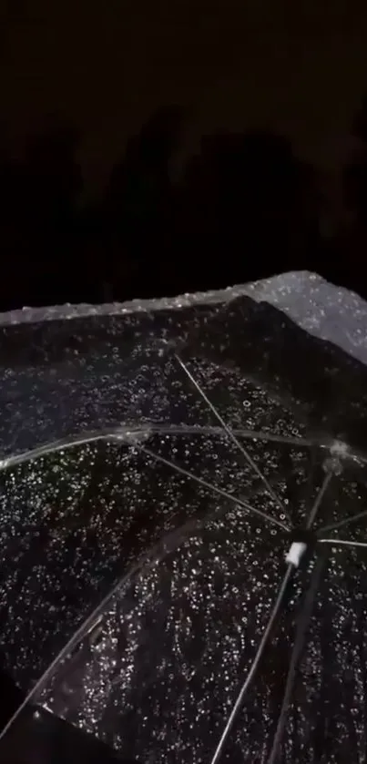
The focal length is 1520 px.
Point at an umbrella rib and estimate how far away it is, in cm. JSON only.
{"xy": [233, 437], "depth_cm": 171.6}
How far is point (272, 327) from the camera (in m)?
1.594
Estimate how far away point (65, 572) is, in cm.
173.3
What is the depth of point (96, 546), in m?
1.742
